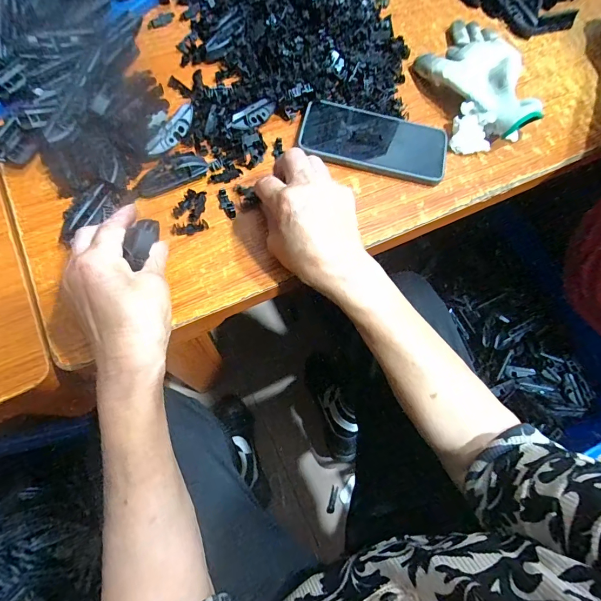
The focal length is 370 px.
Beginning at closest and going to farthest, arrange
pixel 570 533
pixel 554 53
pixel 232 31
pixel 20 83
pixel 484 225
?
pixel 570 533
pixel 20 83
pixel 232 31
pixel 554 53
pixel 484 225

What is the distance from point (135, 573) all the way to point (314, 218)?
29.3 centimetres

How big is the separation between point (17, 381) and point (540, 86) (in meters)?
0.682

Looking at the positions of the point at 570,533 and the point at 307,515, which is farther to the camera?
the point at 307,515

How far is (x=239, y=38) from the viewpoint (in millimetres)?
453

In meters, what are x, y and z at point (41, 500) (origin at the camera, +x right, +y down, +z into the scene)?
(-0.422, 0.326, 0.599)

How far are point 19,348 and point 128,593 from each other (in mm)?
214

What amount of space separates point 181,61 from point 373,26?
0.244m

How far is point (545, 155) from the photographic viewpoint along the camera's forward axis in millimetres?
441

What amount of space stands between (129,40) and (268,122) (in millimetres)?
197

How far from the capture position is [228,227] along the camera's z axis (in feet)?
1.225

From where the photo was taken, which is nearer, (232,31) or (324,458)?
(232,31)

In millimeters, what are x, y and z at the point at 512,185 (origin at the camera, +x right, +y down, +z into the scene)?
(242, -132, 420)

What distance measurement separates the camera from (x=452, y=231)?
2.559ft

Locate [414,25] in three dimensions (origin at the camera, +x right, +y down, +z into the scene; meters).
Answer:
(0.161, -0.387, 0.518)

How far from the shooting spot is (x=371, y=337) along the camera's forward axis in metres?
0.321

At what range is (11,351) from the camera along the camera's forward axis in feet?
1.047

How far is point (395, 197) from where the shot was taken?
40.4cm

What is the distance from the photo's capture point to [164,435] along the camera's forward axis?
281mm

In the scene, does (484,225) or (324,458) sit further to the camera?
(324,458)

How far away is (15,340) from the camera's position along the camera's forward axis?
12.64 inches

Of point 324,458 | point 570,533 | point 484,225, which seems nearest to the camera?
point 570,533

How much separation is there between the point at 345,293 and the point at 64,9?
461 mm
